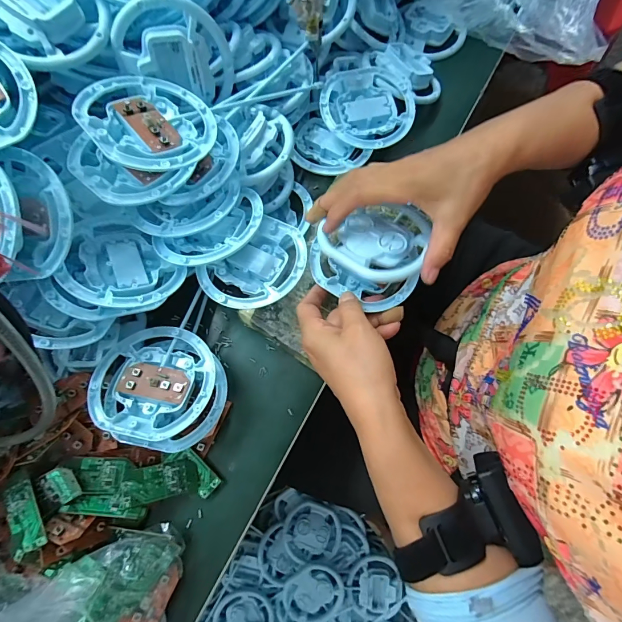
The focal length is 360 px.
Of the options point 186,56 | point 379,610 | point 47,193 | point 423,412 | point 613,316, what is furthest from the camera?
point 379,610

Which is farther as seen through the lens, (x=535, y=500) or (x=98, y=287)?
(x=98, y=287)

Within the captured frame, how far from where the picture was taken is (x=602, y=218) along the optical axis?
21.0 centimetres

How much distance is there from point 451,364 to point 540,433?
0.216 meters

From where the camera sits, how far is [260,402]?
1.173 feet

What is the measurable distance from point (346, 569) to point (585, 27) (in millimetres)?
875

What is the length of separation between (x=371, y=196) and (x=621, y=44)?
2385 millimetres

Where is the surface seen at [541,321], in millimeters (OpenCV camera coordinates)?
(142, 7, 219)

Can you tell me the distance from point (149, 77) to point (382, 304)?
0.288 metres

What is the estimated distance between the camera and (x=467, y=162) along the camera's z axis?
0.279m

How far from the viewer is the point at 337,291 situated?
1.123 feet

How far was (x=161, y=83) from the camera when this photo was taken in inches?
12.62

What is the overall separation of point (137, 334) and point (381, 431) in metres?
0.239

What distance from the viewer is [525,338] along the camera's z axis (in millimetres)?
233

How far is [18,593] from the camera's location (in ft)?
0.989

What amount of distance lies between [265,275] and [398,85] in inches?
11.08

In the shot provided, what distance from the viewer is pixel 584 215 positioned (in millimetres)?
225

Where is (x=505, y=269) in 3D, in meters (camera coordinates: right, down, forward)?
(0.244, -0.052, 0.447)

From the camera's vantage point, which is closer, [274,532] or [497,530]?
[497,530]

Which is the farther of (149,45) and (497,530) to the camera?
(149,45)

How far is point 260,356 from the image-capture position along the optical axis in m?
0.373

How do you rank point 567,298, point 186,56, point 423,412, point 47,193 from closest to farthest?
point 567,298
point 47,193
point 186,56
point 423,412

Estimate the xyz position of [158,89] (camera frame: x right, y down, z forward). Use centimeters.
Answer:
(-13.4, -19.4, 31.9)
